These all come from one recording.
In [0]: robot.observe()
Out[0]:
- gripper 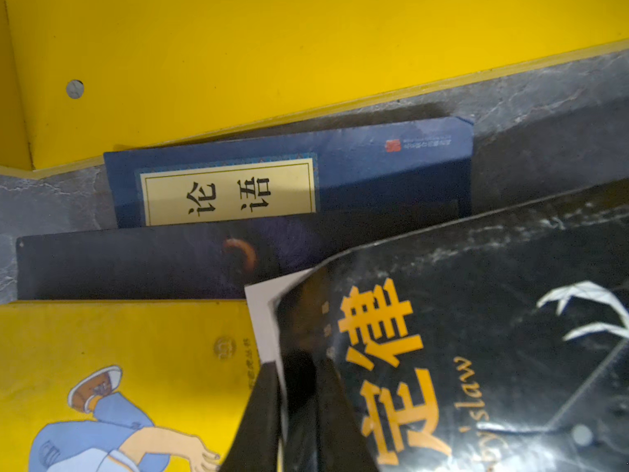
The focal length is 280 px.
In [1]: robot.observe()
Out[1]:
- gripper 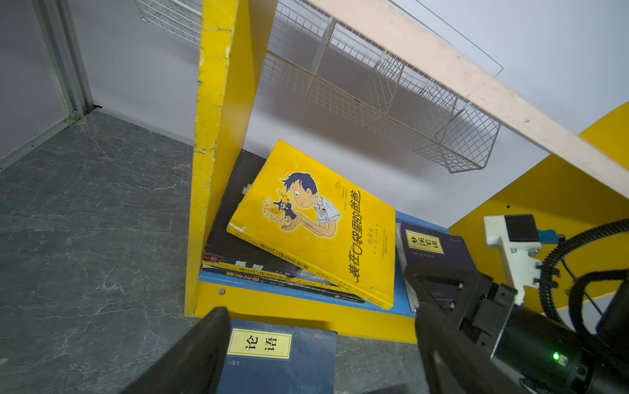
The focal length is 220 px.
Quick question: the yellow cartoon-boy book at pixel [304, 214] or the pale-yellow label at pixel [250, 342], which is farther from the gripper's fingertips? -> the pale-yellow label
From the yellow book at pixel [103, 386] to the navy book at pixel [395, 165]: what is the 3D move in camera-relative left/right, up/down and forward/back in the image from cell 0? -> 12.0 cm right, 8.3 cm up, 2.4 cm forward
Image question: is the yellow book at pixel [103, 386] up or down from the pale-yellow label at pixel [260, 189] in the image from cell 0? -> down
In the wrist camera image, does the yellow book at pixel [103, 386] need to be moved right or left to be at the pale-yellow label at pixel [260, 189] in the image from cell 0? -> right
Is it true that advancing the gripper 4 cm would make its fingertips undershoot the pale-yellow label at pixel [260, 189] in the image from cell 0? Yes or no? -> yes
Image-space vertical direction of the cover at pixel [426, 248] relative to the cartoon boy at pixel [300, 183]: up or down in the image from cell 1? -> down
